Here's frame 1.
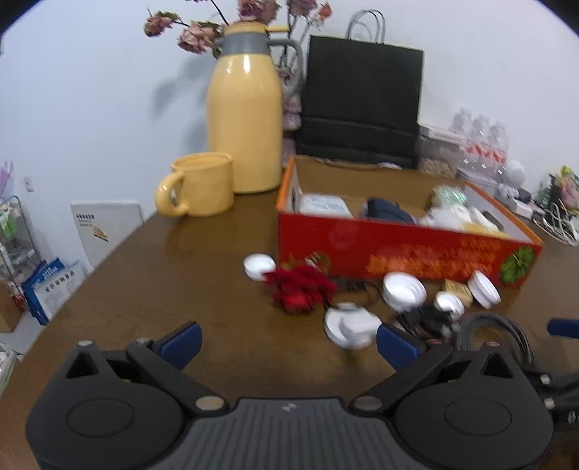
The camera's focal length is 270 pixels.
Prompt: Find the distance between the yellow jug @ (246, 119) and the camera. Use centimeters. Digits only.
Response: 39.0

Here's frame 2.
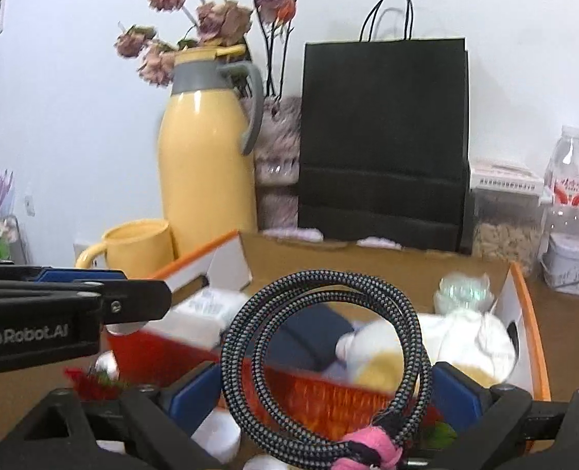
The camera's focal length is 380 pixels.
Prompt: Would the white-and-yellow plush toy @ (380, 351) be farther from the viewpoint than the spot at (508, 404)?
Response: Yes.

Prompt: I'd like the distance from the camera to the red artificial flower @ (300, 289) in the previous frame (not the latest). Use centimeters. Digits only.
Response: 20.9

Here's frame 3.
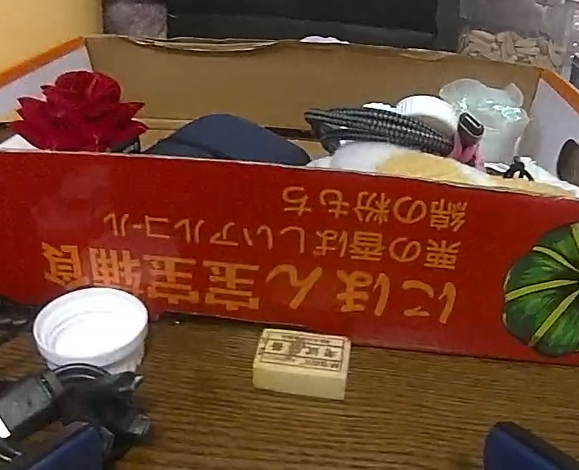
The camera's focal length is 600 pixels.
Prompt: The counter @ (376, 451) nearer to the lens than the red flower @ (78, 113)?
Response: Yes.

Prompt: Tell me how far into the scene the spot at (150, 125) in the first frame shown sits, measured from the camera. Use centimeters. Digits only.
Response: 66.3

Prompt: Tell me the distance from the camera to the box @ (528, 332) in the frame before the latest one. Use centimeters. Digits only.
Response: 23.2

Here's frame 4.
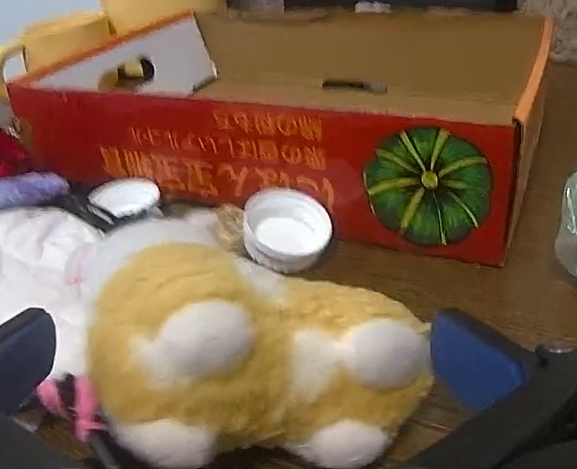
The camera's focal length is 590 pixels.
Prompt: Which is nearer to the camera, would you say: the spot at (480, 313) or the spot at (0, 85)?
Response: spot at (480, 313)

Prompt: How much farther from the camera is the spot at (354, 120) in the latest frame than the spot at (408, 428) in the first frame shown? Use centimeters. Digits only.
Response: 20.4

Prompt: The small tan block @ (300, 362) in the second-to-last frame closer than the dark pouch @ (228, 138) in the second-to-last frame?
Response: Yes.

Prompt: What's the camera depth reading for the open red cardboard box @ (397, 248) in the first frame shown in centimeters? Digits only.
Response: 23.8

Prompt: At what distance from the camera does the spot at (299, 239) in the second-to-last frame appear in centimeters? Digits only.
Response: 19.9

